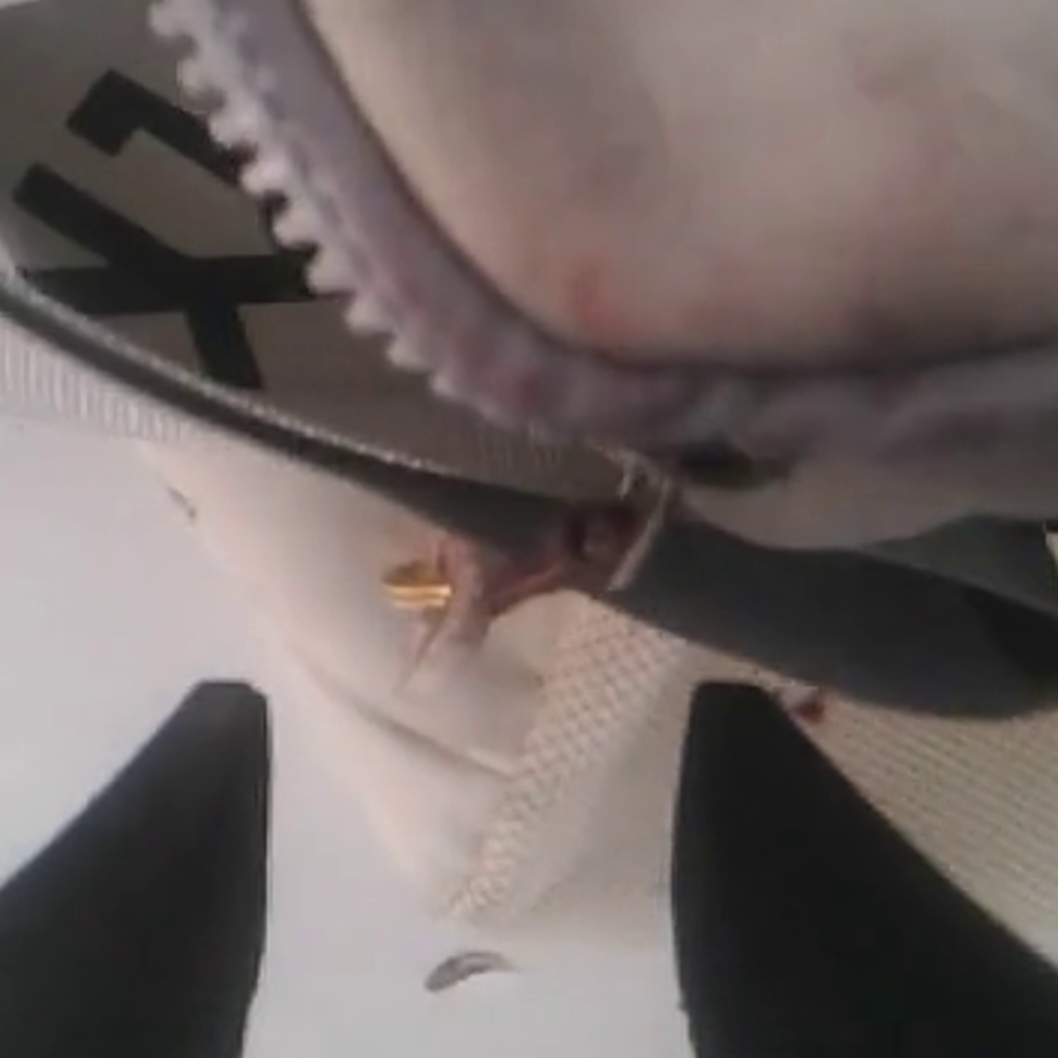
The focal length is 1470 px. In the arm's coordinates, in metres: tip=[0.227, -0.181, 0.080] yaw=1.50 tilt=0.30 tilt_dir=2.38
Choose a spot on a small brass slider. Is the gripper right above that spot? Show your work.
Small brass slider: pixel (430, 588)
Going straight down, the gripper lands at: (396, 607)
Offset right in the picture ≈ 0.004 m
Offset up in the picture ≈ 0.002 m
Picture right, in the arm's axes = (cos(yaw), sin(yaw)) = (cos(1.50), sin(1.50)) = (0.071, 0.997)
Picture up, in the arm's axes = (-sin(yaw), cos(yaw)) = (-0.997, 0.071)
Move = offset right * picture right + offset up * picture up = 0.004 * (0.071, 0.997) + 0.002 * (-0.997, 0.071) = (-0.002, 0.004) m
Goal = tip + move = (0.227, -0.181) + (-0.002, 0.004) = (0.225, -0.177) m
Length of the move = sqrt((-0.002)^2 + 0.004^2) = 0.004 m
Lined up (within 0.02 m)? 0.004 < 0.02, so yes
